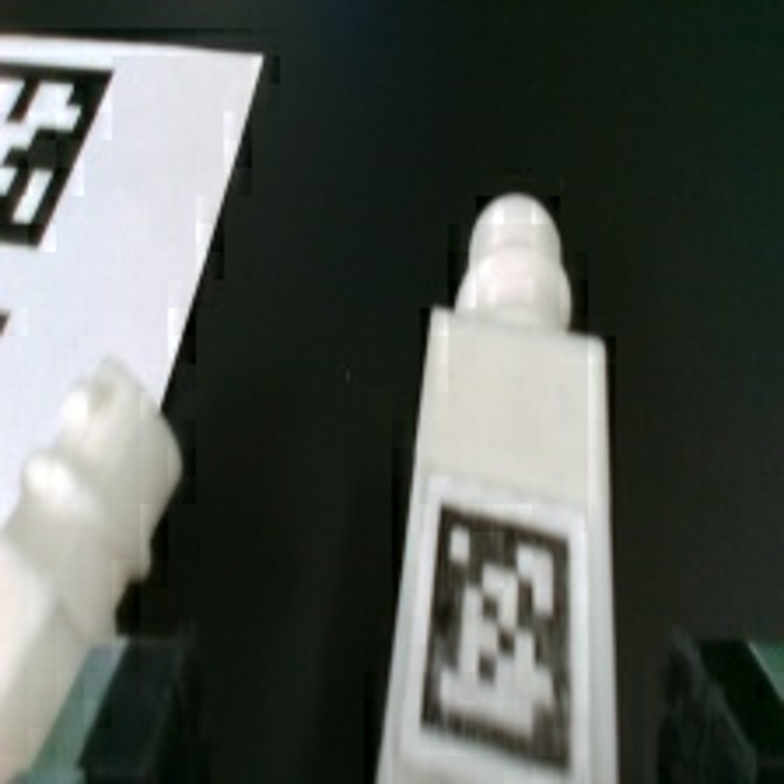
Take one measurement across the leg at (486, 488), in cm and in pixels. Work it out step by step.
True size: about 3.0 cm
Edges: (414, 488), (607, 488)
Size in pixels = 607 - 414 = 193 px
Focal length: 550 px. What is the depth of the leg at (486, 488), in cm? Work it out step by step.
Distance from the camera = focal length * true size / size in pixels = 550 * 3.0 / 193 = 8.5 cm
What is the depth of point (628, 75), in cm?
17.5
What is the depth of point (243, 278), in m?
0.148
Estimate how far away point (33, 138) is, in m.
0.174
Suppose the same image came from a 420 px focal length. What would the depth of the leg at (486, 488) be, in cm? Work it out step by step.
Distance from the camera = focal length * true size / size in pixels = 420 * 3.0 / 193 = 6.5 cm
